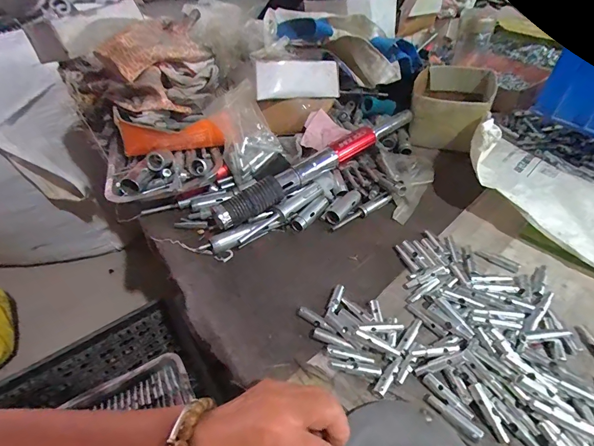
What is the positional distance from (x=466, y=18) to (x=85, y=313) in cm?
138.5

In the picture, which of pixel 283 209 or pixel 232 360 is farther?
pixel 283 209

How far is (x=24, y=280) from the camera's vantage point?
51.89 inches

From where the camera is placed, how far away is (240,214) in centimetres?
49.6

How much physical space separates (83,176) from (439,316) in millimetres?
1080

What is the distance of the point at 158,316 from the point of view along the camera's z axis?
81.2cm

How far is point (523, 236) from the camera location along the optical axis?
493 millimetres

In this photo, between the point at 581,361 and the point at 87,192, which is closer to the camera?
the point at 581,361

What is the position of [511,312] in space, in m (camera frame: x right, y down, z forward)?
(0.241, 0.100, 0.391)

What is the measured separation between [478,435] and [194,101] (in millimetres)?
563

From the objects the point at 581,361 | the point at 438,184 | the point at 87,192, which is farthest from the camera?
the point at 87,192

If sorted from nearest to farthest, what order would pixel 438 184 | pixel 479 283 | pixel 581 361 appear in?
pixel 581 361 < pixel 479 283 < pixel 438 184

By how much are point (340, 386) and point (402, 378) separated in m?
0.064

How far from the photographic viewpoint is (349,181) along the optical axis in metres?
0.583

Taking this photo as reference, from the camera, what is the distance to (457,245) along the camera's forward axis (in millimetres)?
486

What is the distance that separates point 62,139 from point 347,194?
0.813 meters

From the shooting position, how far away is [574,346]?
0.372m

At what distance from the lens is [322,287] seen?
450mm

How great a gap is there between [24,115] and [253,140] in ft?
2.168

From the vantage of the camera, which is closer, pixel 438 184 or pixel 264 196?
pixel 264 196

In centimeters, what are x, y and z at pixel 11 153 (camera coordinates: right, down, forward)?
(-76.6, -18.7, 93.6)

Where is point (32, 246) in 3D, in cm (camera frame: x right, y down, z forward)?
(-89.0, 8.0, 117.4)

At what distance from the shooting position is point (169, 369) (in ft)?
2.333
